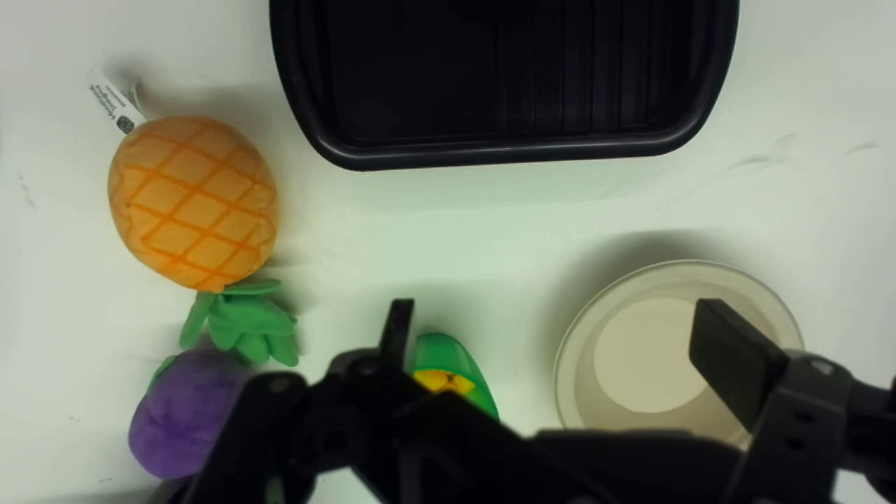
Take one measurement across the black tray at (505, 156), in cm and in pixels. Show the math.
Real size ~ 25.2 cm
Opposite edges: (282, 85), (722, 85)
Size in pixels = 722 - 282 = 440 px
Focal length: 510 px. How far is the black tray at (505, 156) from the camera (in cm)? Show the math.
Distance from the camera = focal length * real size / size in pixels = 510 * 25.2 / 440 = 29.2 cm
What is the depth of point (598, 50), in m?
0.310
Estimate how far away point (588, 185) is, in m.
0.329
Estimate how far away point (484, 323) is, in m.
0.355
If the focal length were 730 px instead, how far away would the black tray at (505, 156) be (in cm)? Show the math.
Distance from the camera = focal length * real size / size in pixels = 730 * 25.2 / 440 = 41.8 cm
